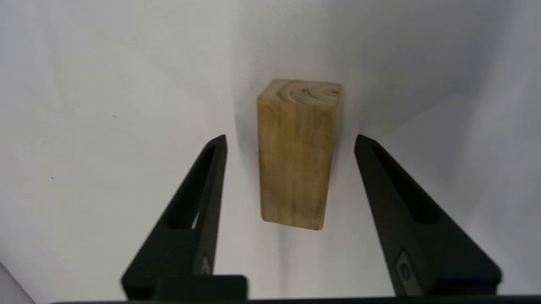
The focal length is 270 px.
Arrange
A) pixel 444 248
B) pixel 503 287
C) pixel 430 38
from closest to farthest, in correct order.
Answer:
1. pixel 444 248
2. pixel 430 38
3. pixel 503 287

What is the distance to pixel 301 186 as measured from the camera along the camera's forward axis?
11.9 centimetres

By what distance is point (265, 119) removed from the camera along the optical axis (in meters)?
0.11

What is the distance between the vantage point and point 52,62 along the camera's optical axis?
0.14 metres

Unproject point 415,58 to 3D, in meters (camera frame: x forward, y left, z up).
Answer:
(0.101, -0.052, 0.036)

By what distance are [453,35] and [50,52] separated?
0.18m

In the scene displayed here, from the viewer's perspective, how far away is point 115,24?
0.399 ft

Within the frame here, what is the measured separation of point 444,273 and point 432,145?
6.5 cm

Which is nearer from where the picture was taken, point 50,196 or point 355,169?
point 355,169

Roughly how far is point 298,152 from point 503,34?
80 millimetres

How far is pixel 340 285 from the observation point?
6.95 inches

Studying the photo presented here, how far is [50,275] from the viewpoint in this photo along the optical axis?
0.28 metres

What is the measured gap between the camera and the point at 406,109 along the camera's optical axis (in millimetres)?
111

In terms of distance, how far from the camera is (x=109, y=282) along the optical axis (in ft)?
0.83

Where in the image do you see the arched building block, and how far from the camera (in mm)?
(298, 154), 112 mm

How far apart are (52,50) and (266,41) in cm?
11.2

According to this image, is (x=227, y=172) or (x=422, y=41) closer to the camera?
(x=422, y=41)

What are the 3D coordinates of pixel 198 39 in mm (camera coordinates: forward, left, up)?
(116, 33, 50)
